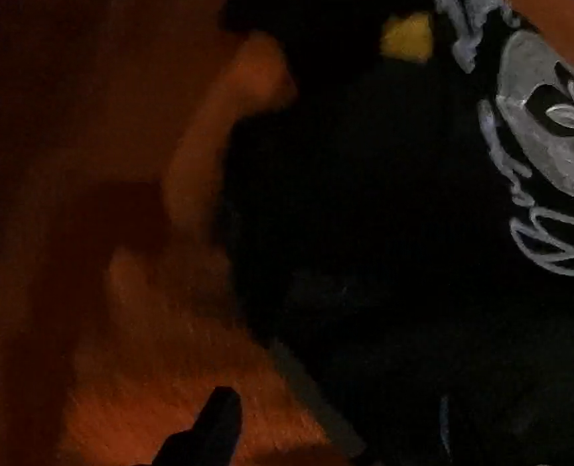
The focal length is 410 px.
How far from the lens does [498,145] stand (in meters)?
0.16

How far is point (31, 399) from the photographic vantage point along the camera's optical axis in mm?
105

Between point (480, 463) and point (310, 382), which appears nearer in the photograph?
point (480, 463)

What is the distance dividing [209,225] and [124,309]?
4.5 cm

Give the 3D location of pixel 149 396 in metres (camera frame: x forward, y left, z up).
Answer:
(0.116, 0.045, -0.049)

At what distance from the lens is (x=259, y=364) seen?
5.11 inches

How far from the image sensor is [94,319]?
0.411 ft

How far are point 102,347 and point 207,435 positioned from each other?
5.8 centimetres

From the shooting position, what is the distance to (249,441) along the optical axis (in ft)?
0.38

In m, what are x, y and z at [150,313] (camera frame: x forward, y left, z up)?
(0.131, 0.046, -0.026)

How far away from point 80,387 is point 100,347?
1.5 centimetres

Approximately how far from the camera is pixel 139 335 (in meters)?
0.12

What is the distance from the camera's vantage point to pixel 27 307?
0.12 metres

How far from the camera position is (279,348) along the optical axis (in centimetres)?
13.4

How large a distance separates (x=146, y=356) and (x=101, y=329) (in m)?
0.02

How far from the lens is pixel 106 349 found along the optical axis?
121 mm

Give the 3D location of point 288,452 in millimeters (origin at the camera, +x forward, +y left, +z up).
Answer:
(116, 1, -69)

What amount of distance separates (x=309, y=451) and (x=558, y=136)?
0.557 feet
